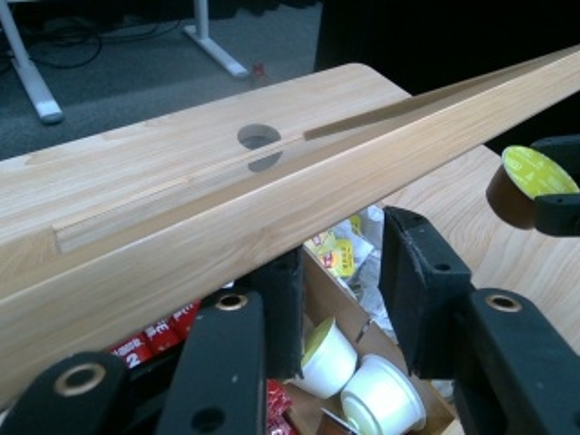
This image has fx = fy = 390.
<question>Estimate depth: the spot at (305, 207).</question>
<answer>3.1 inches</answer>
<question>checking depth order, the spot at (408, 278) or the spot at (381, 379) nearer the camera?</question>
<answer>the spot at (408, 278)</answer>
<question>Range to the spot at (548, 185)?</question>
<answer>8.5 inches</answer>
